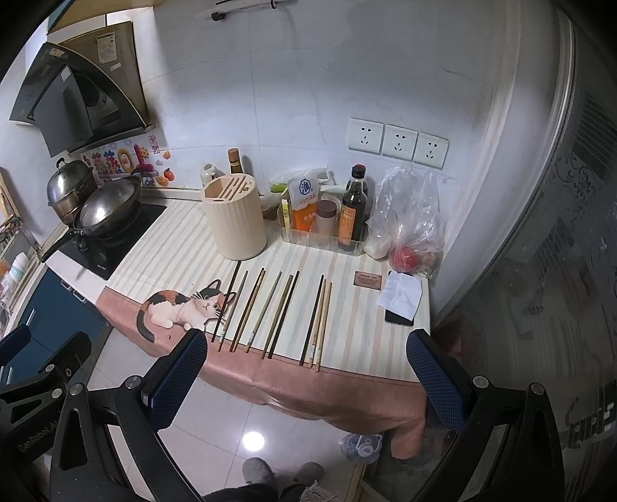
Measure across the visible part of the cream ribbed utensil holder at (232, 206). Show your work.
Actual size: about 14.2 cm
Edges: (208, 223), (261, 211)
Size in the image = sqrt((261 - 208)^2 + (223 - 211)^2) = 54 px
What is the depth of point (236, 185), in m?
0.572
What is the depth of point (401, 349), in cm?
49.5
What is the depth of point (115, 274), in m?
0.631
